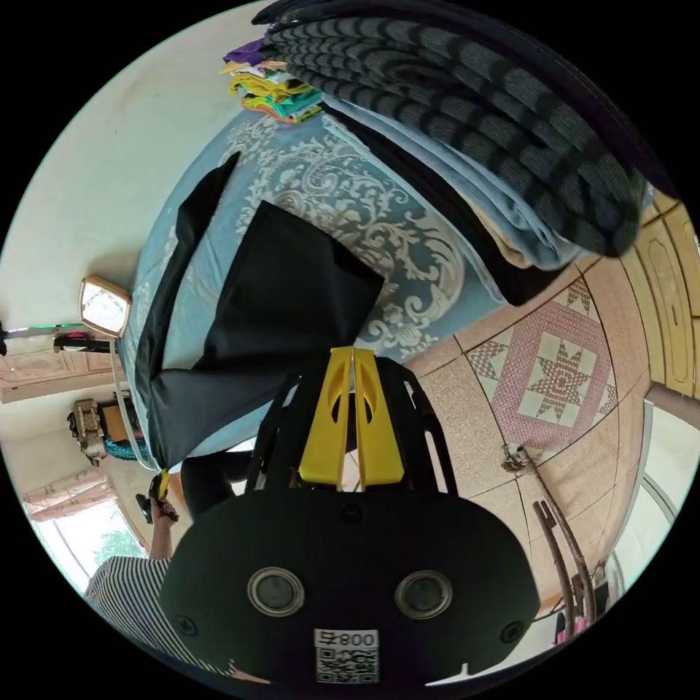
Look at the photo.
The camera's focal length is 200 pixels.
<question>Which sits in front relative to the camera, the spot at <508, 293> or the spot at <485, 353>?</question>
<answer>spot at <508, 293></answer>
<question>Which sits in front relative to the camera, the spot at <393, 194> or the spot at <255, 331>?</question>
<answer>spot at <393, 194></answer>
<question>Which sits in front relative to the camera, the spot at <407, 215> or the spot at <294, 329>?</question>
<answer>spot at <407, 215></answer>
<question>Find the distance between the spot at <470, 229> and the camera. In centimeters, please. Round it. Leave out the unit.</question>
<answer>17</answer>
